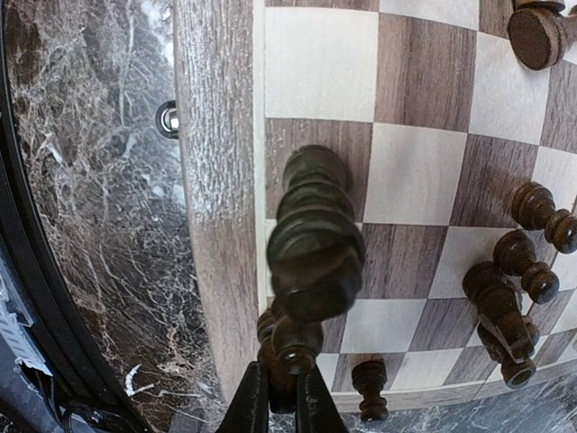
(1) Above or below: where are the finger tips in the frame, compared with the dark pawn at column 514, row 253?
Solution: below
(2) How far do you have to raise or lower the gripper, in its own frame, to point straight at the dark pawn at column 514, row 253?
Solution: 4.0 cm up
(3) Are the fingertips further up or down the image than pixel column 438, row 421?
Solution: up
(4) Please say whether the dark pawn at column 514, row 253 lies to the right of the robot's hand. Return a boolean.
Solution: true
